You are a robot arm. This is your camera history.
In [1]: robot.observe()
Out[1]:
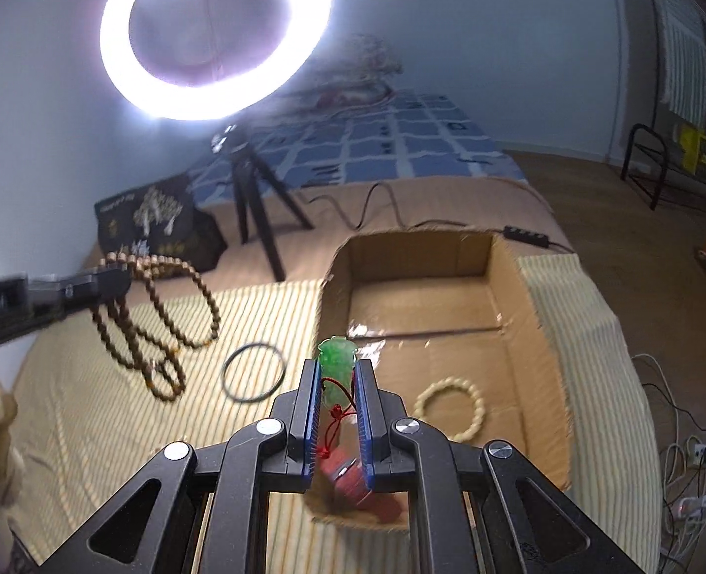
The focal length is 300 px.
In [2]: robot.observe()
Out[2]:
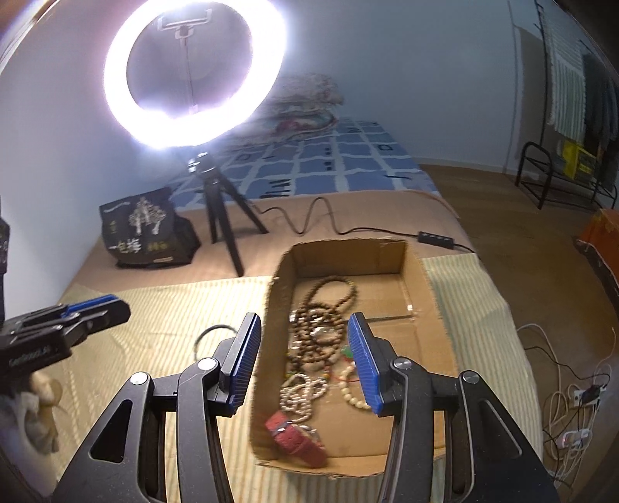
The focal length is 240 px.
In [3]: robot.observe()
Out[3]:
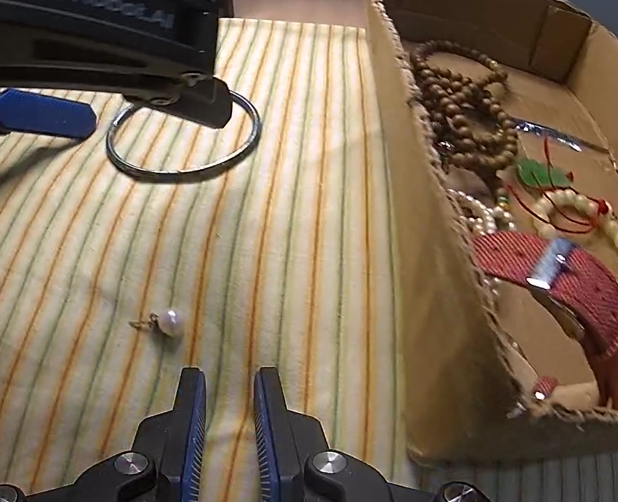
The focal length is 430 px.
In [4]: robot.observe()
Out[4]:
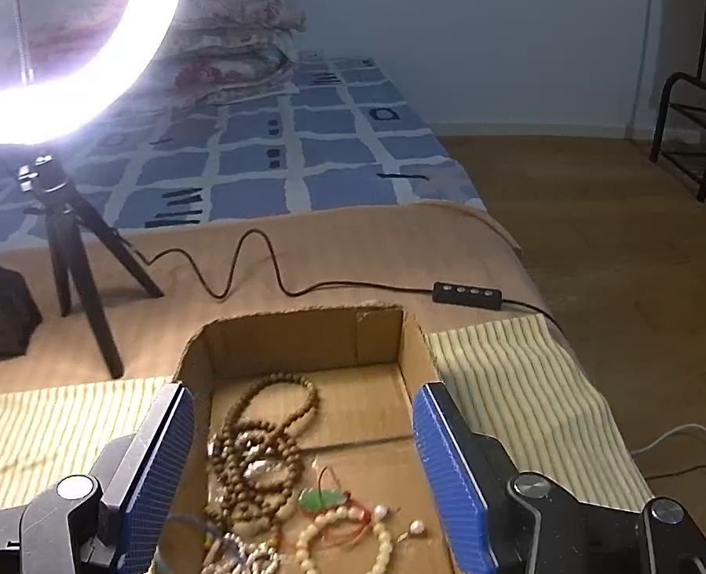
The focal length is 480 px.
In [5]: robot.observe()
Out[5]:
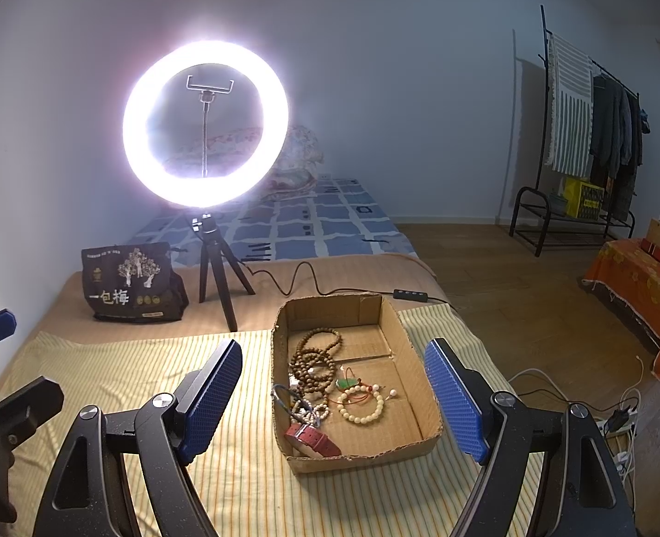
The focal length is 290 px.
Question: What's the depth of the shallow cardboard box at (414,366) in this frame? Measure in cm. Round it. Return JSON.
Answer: {"estimate_cm": 34}

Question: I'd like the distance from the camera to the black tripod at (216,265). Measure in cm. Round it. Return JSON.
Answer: {"estimate_cm": 46}

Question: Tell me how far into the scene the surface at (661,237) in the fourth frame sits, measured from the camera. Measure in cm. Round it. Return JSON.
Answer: {"estimate_cm": 117}

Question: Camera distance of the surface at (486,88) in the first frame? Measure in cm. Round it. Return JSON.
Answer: {"estimate_cm": 120}

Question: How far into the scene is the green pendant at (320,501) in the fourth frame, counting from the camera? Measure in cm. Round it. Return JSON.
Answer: {"estimate_cm": 30}

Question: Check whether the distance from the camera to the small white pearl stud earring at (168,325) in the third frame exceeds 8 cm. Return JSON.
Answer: {"estimate": true}

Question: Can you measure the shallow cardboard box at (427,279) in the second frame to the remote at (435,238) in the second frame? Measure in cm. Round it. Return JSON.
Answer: {"estimate_cm": 17}

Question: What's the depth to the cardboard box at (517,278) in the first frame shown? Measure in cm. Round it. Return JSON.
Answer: {"estimate_cm": 25}

